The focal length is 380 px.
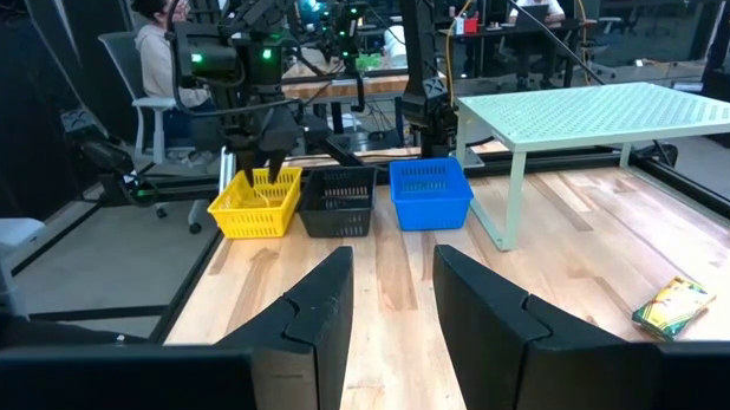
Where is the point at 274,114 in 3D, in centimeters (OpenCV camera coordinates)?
(-11.8, -11.9, 49.9)

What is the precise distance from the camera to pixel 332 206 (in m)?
0.657

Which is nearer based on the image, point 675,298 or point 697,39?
point 675,298

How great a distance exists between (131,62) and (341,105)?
4.942 feet

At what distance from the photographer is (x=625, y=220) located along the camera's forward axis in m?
0.543

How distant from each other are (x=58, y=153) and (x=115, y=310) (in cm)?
155.8

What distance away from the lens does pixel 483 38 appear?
3.644 meters

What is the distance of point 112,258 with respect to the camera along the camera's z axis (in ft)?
7.082

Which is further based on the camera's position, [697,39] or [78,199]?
[697,39]

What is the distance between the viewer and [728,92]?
276.3 cm

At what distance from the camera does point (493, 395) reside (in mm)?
73

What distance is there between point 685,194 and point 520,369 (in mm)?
707

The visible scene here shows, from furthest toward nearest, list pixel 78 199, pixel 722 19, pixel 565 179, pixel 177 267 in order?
1. pixel 722 19
2. pixel 78 199
3. pixel 177 267
4. pixel 565 179

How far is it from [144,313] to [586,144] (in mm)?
1876

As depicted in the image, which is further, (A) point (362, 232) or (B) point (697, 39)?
(B) point (697, 39)

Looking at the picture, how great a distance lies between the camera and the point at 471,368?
0.081 m

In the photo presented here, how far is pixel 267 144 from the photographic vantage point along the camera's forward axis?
19.39 inches

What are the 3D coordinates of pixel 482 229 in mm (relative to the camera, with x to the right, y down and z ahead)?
(169, 35, 552)

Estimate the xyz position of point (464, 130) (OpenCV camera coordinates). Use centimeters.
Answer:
(16.6, -12.5, 64.0)

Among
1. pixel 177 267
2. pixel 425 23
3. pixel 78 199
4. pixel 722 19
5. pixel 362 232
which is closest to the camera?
pixel 362 232

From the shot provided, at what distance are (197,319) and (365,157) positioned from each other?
0.515 metres

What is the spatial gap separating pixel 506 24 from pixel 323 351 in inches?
167.97

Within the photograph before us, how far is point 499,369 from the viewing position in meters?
0.070
